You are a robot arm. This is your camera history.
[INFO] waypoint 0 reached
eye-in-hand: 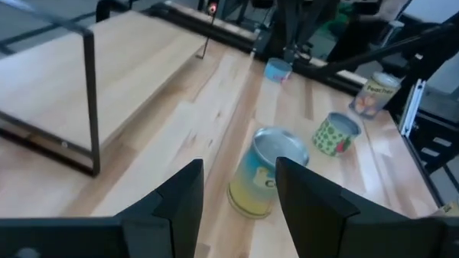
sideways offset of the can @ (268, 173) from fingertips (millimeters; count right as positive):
44
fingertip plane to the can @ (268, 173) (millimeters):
133
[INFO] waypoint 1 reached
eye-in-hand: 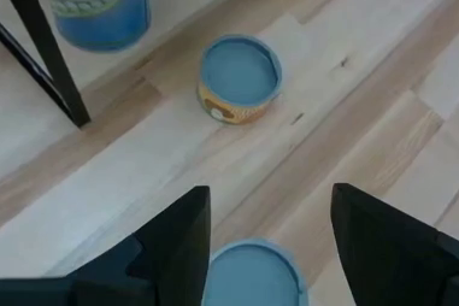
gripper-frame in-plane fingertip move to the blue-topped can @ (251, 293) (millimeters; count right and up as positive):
[-1, -105]
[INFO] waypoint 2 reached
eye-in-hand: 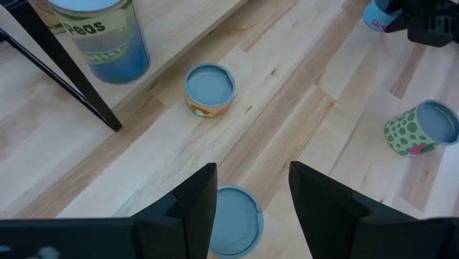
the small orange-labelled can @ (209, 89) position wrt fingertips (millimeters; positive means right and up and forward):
[-39, 5, 203]
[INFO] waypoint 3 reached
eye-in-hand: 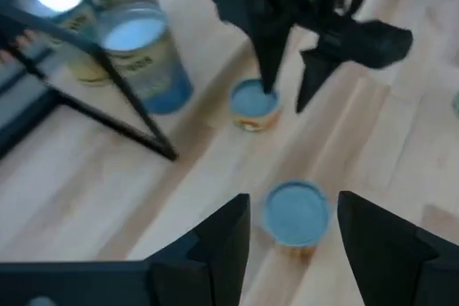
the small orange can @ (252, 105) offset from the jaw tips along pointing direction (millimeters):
272
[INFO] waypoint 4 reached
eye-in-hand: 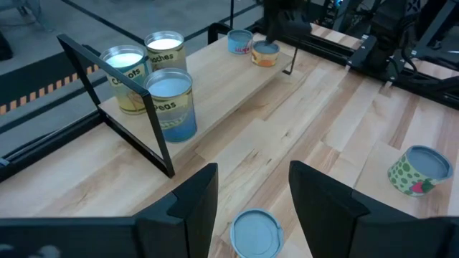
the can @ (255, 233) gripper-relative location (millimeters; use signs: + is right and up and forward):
[19, -161, 130]
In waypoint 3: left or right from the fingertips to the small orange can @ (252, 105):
left
